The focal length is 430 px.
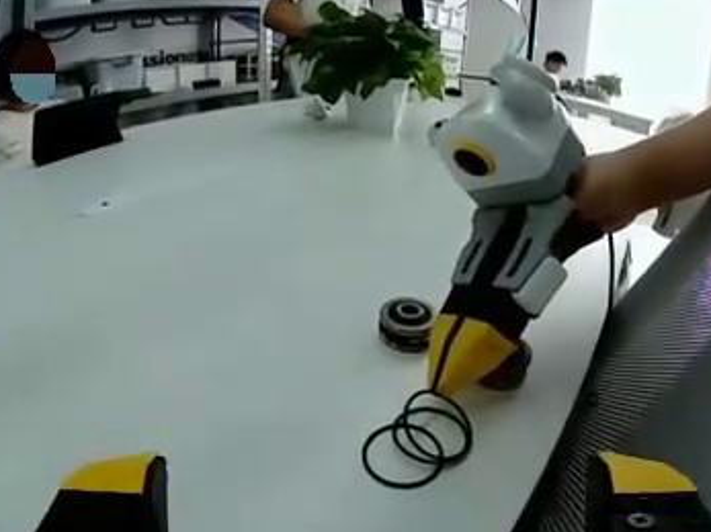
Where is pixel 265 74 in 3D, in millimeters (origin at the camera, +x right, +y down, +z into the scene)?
(-597, -1223, 2557)

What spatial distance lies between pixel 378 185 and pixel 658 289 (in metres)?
0.414

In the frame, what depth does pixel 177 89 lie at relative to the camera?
7.730 feet

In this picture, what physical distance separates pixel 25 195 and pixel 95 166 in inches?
6.28

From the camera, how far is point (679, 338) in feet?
0.746

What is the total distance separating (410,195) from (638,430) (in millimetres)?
435

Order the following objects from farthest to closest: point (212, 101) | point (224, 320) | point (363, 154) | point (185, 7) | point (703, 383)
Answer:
point (212, 101) > point (185, 7) > point (363, 154) > point (224, 320) > point (703, 383)

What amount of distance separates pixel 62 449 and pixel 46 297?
194mm

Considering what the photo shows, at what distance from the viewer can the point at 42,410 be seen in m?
0.218

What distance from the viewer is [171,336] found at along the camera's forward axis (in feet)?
0.980

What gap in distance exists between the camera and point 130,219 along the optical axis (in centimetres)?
48.7

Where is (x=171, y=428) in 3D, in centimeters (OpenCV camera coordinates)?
(-10.9, 9.4, 22.4)

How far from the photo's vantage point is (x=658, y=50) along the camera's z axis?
12.751ft

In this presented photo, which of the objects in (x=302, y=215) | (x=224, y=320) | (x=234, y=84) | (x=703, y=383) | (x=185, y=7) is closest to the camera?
(x=703, y=383)

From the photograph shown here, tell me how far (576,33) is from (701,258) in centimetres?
572.8

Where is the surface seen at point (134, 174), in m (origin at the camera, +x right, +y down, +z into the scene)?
(-0.377, -0.152, 0.657)

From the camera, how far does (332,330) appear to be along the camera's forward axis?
31.4 centimetres

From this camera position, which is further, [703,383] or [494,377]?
[494,377]

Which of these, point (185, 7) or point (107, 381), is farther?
point (185, 7)

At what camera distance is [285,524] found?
177 mm

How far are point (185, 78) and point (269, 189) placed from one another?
7.547 feet

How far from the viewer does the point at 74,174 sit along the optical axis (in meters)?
0.675

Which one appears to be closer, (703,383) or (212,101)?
(703,383)
